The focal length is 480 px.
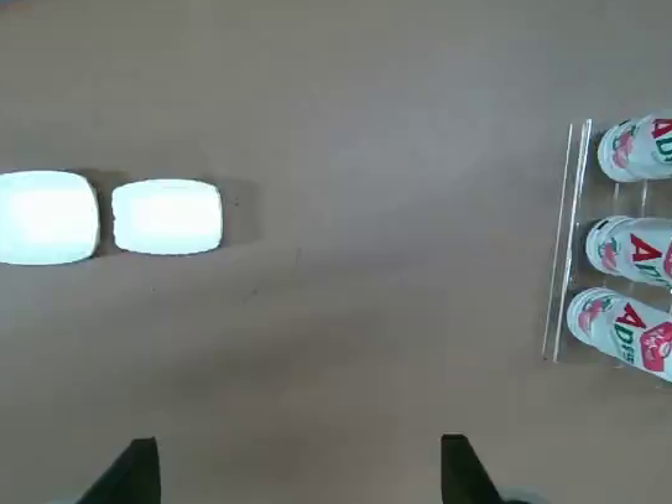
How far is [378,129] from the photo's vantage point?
0.581m

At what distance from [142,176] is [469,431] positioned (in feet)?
1.735

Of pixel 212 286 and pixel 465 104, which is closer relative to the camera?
pixel 465 104

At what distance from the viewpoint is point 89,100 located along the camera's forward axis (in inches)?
23.42

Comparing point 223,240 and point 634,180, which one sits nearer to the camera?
point 634,180

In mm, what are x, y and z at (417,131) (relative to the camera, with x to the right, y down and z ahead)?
(97, -143, 579)

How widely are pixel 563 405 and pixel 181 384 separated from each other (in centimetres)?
49.5

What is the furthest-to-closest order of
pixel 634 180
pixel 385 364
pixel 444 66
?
pixel 385 364, pixel 444 66, pixel 634 180

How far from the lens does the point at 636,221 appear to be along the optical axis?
0.497m

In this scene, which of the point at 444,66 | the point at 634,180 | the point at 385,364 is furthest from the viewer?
the point at 385,364

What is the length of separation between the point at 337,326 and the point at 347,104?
272 mm

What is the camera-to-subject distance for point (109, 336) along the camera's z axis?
2.044ft

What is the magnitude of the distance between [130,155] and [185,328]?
23.0 centimetres

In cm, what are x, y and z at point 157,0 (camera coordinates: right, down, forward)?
(-21.4, -30.1, 57.9)

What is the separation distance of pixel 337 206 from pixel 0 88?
0.447 m

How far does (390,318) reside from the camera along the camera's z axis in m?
0.603

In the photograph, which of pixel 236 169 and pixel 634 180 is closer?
pixel 634 180

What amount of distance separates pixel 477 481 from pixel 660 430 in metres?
0.643

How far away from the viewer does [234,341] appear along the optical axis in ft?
2.019

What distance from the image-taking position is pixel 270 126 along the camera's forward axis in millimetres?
587

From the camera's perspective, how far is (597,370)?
596mm

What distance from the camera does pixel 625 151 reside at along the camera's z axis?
490 millimetres

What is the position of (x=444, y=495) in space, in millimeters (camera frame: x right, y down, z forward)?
(30, 68, 130)
